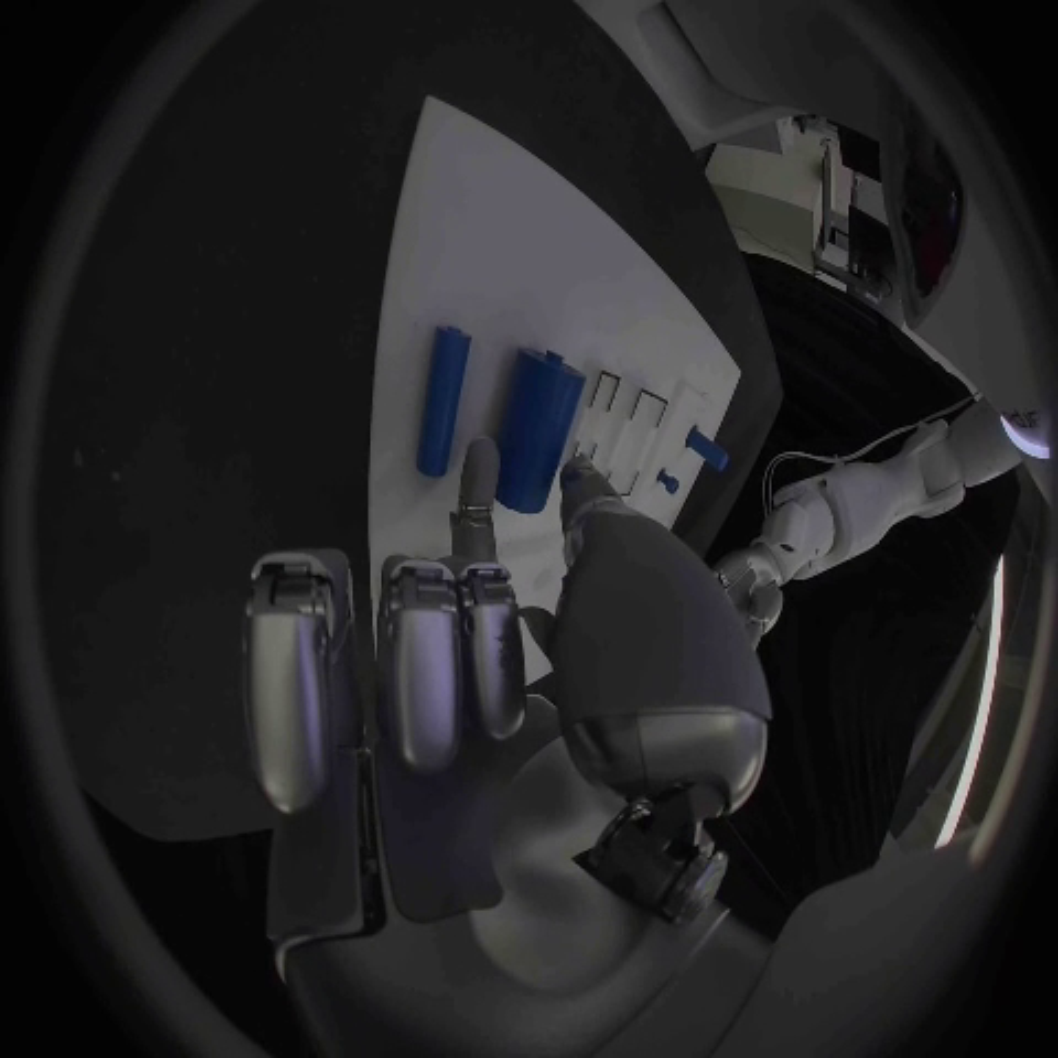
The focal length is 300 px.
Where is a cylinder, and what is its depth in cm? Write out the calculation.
Pixel: (538, 426)
Endpoints: (501, 424), (565, 440)
Span in pixels = √((565 - 501)² + (440 - 424)²) = 66 px
Actual span ≈ 3.0 cm
Depth = focal length · actual span / span in pixels = 300 · 3.0 / 66 = 13.6 cm
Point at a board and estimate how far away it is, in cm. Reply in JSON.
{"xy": [508, 243], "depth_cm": 10.3}
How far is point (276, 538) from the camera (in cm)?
10.8
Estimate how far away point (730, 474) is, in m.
0.45
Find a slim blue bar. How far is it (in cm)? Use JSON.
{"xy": [441, 400], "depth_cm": 10.8}
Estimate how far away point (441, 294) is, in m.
0.10
